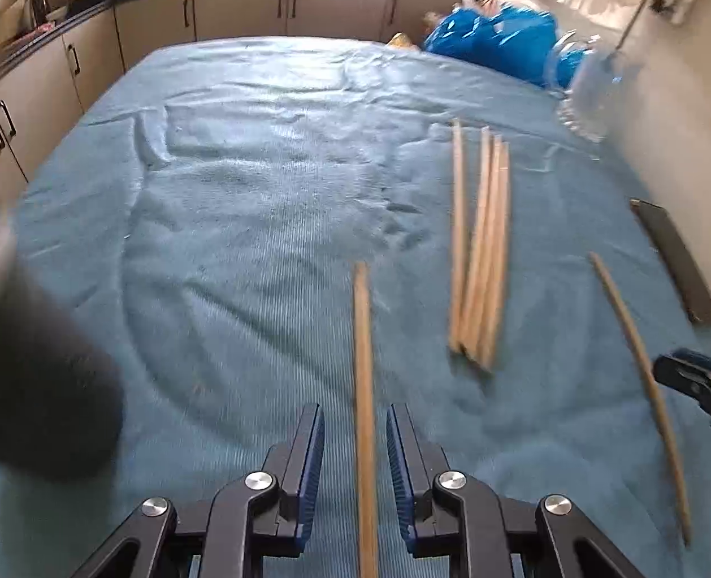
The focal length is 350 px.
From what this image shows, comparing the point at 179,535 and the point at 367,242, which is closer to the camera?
the point at 179,535

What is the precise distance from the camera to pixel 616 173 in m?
0.339

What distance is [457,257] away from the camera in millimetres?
198

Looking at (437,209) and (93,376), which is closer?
(93,376)

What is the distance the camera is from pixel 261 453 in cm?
12.6

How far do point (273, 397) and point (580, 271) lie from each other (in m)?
0.224

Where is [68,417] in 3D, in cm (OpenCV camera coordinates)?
(-10.1, 4.1, 8.4)

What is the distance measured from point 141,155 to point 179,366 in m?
0.183

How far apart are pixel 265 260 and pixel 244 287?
2.0cm

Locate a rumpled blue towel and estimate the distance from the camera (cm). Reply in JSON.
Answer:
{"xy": [247, 201], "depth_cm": 20.2}

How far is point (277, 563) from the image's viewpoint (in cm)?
10.1

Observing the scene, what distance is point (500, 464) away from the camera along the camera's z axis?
13.6 centimetres

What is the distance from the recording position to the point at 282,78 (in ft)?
1.014

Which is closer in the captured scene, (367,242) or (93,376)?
(93,376)

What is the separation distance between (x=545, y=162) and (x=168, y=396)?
363 mm

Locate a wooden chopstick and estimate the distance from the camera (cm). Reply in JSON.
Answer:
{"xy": [365, 399], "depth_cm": 14.6}

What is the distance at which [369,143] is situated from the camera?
254 mm

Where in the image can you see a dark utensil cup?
(21, 399)

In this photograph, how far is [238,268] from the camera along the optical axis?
0.173 metres

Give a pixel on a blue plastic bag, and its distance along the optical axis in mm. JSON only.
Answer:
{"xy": [490, 48], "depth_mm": 556}

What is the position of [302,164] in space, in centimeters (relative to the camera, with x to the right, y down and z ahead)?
(-3.6, -8.6, 22.8)
